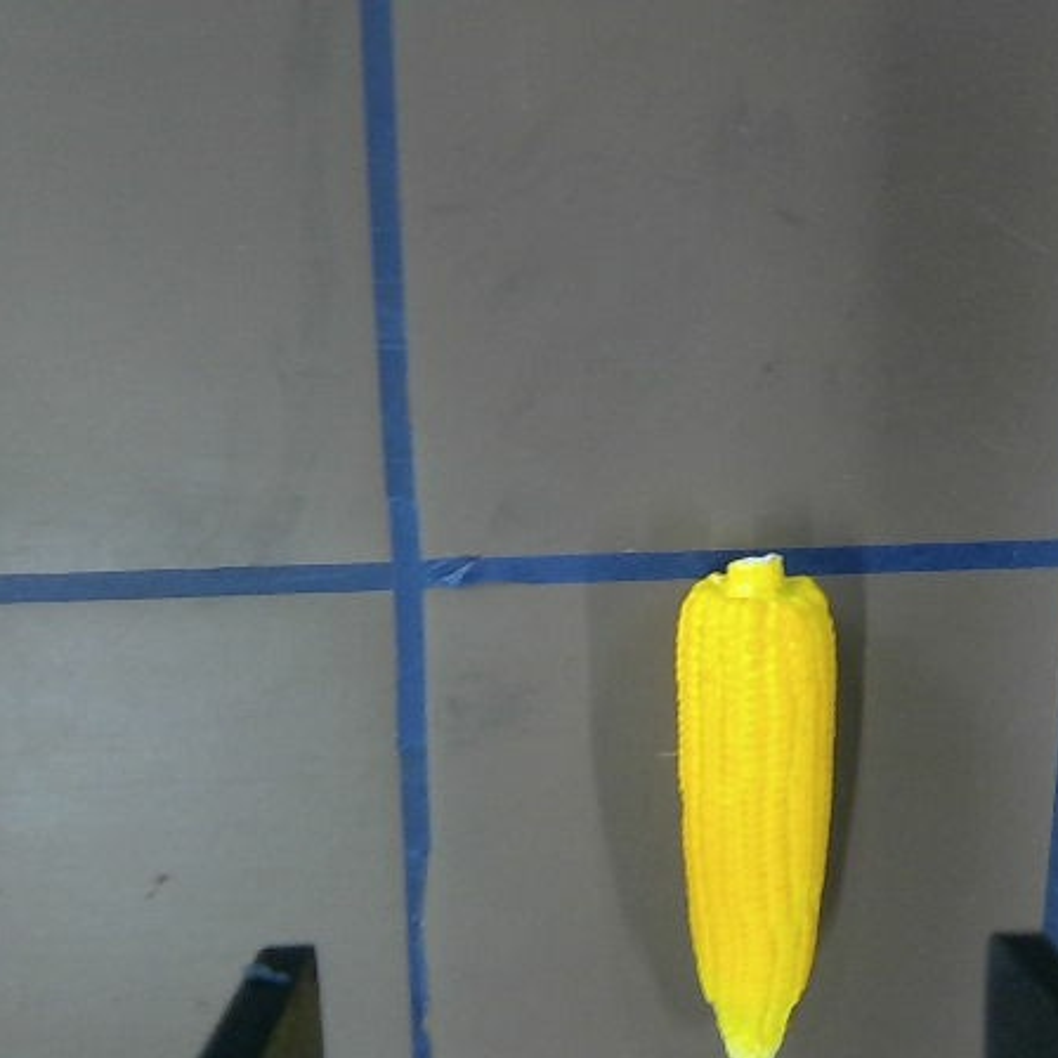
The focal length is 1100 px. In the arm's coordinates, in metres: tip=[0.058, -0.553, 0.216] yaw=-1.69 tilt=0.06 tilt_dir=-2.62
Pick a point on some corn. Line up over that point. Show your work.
Corn: pixel (756, 660)
Spot straight below the gripper: (580, 641)
Gap right in the image ≈ 0.051 m
Gap up in the image ≈ 0.002 m
Image right, in the arm's axes = (cos(yaw), sin(yaw)) = (cos(-1.69), sin(-1.69)) = (-0.119, -0.993)
Image up, in the arm's axes = (-sin(yaw), cos(yaw)) = (0.993, -0.119)
Move = gap right × image right + gap up × image up = 0.051 × (-0.119, -0.993) + 0.002 × (0.993, -0.119) = (-0.004, -0.051) m
Target = tip + move = (0.058, -0.553) + (-0.004, -0.051) = (0.054, -0.604) m
Distance to move = √((-0.004)² + (-0.051)²) = 0.051 m
Lined up to begin with (within 0.02 m)? 0.051 ≥ 0.02, so no
